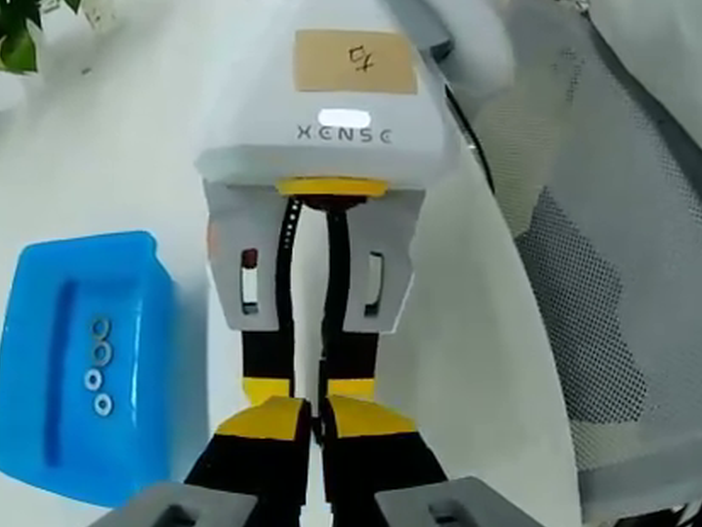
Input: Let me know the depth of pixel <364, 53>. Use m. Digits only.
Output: 0.066
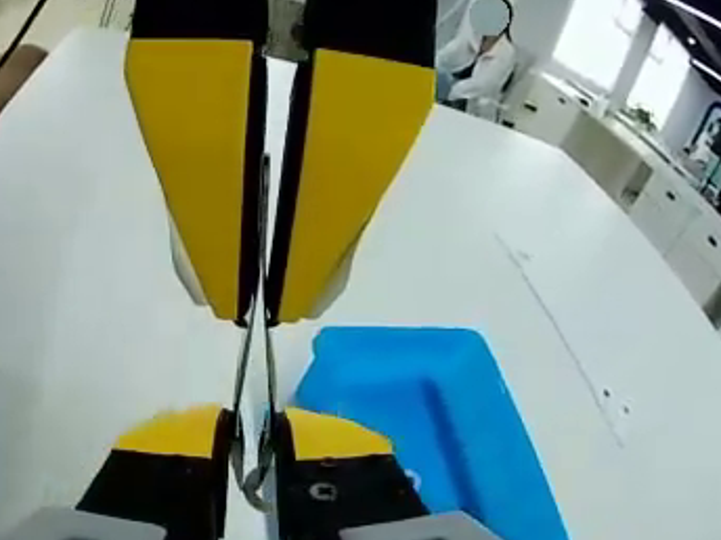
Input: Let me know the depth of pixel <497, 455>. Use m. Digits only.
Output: 0.247
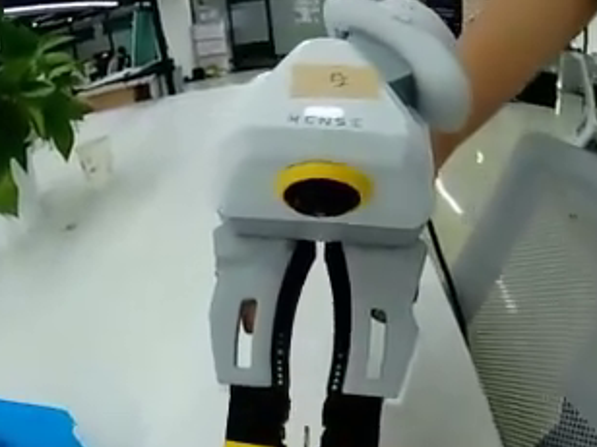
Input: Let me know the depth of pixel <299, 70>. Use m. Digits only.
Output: 0.113
